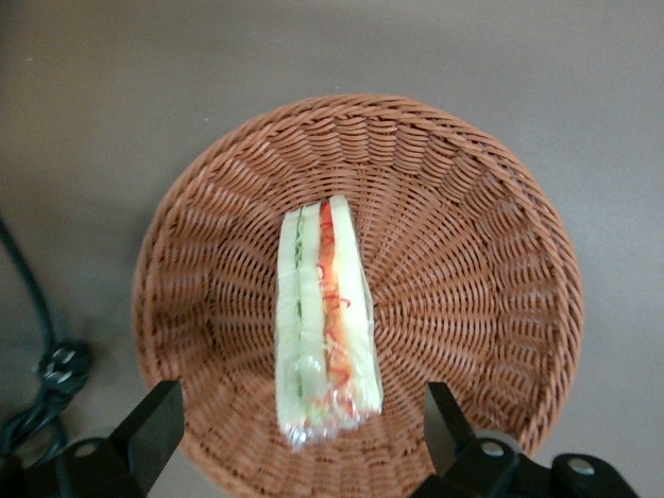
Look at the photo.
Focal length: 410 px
sandwich pixel	(321, 324)
point (422, 150) z-depth	27.1 centimeters
